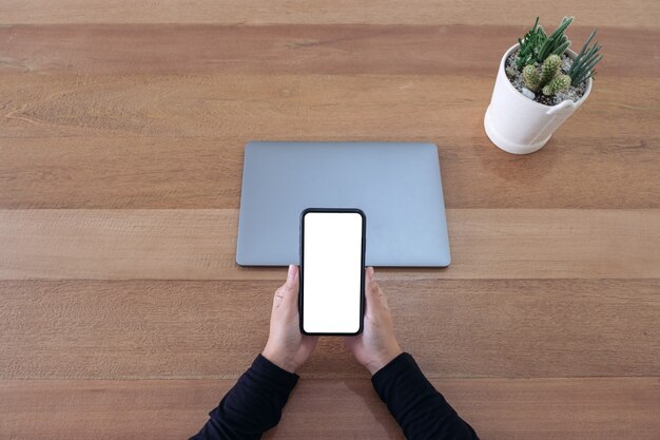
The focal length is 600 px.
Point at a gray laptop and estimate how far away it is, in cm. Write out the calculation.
Location: (344, 185)
Edge pixels: (240, 195), (443, 204)
Size in the image = √((443 - 240)² + (204 - 195)²) = 203 px
True size ≈ 28.2 cm
Distance = focal length × true size / size in the image = 600 × 28.2 / 203 = 83.3 cm
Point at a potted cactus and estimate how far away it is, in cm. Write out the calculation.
Location: (539, 88)
Edge pixels: (499, 147), (594, 30)
Size in the image = √((594 - 499)² + (147 - 30)²) = 151 px
True size ≈ 20.0 cm
Distance = focal length × true size / size in the image = 600 × 20.0 / 151 = 79.5 cm
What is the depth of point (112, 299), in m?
0.796
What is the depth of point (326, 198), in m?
0.831
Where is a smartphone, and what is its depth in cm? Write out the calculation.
Location: (332, 271)
Edge pixels: (331, 335), (333, 208)
Size in the image = √((333 - 331)² + (335 - 208)²) = 127 px
True size ≈ 15.5 cm
Distance = focal length × true size / size in the image = 600 × 15.5 / 127 = 73.2 cm
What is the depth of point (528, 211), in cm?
85.7
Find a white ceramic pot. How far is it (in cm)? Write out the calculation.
Location: (524, 115)
Edge pixels: (484, 122), (588, 95)
Size in the image = √((588 - 484)² + (122 - 95)²) = 107 px
True size ≈ 15.0 cm
Distance = focal length × true size / size in the image = 600 × 15.0 / 107 = 84.1 cm
